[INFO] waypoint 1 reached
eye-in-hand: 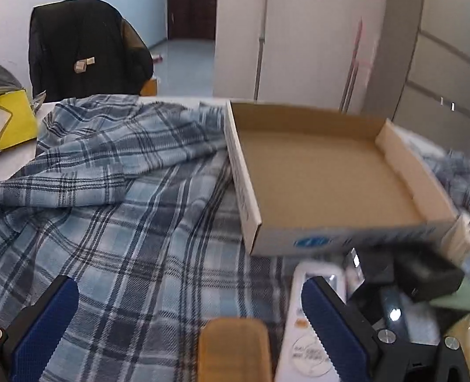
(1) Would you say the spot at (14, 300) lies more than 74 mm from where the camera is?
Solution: Yes.
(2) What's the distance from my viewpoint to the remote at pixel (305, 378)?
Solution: The depth is 125 mm.
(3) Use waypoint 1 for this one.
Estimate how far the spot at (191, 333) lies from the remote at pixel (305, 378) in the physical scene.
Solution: Around 78 mm, point to point.
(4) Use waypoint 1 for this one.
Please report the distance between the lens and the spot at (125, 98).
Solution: Close to 388 mm.
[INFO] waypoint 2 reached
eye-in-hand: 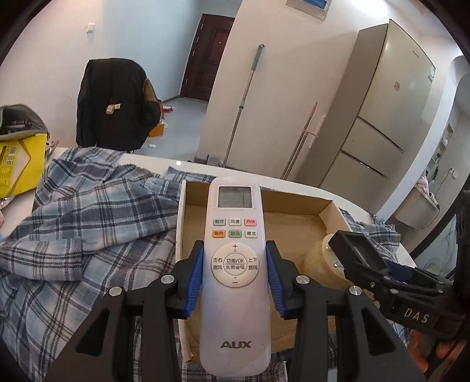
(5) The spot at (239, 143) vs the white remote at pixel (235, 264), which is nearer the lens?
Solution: The closer one is the white remote at pixel (235, 264).
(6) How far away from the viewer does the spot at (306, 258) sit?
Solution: 203 mm, roughly.
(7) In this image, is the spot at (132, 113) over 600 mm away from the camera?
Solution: Yes.
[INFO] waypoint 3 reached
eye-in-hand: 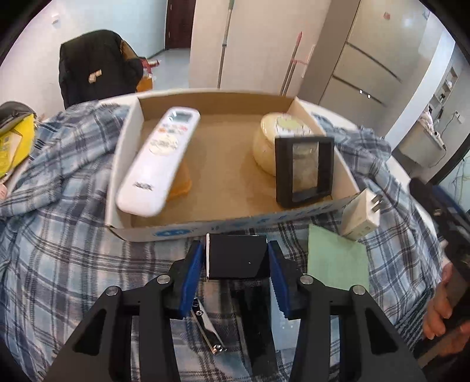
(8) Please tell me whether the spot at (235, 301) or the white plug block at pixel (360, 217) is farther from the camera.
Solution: The white plug block at pixel (360, 217) is farther.
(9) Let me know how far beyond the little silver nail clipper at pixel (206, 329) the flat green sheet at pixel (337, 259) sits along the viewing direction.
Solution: 36 mm.
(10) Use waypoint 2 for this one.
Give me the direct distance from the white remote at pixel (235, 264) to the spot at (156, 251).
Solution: Roughly 104 mm in a straight line.
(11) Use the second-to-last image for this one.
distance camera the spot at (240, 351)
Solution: Its depth is about 74 mm.
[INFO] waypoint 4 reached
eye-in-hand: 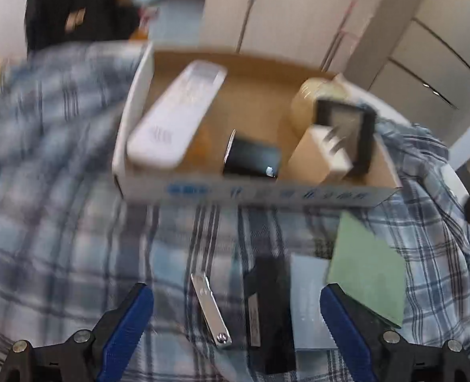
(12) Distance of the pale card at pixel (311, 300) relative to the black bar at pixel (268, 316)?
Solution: Around 37 mm, point to point.
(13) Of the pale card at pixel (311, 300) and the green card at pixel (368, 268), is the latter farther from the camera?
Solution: Yes.
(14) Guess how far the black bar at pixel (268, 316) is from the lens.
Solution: Close to 118 mm.
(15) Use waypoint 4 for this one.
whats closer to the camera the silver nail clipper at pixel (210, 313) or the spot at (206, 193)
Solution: The closer one is the silver nail clipper at pixel (210, 313).
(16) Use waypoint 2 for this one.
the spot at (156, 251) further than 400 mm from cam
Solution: No.
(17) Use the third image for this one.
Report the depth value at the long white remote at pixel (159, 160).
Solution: 143 mm, roughly.
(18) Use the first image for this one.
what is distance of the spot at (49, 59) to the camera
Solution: I'd estimate 948 mm.
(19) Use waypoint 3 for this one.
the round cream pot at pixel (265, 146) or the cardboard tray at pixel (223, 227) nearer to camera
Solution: The cardboard tray is closest.
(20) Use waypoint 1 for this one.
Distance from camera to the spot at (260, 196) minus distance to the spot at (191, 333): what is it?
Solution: Around 98 mm deeper.
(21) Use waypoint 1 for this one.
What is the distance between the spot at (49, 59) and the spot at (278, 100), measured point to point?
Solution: roughly 1291 mm
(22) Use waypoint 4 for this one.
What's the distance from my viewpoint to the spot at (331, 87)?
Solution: The depth is 240 mm.
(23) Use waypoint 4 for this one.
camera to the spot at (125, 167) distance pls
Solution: Estimated at 149 mm.
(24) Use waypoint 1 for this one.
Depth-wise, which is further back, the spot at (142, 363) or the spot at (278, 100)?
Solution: That would be the spot at (278, 100).
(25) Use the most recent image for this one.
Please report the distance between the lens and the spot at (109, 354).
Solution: That's 57 mm.
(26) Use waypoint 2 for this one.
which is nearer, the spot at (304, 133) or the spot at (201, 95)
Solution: That's the spot at (304, 133).
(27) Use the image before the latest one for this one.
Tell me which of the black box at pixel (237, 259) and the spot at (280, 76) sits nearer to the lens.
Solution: The black box at pixel (237, 259) is nearer the lens.
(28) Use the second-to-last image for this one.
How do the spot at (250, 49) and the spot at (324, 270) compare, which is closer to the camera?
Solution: The spot at (324, 270), I think.
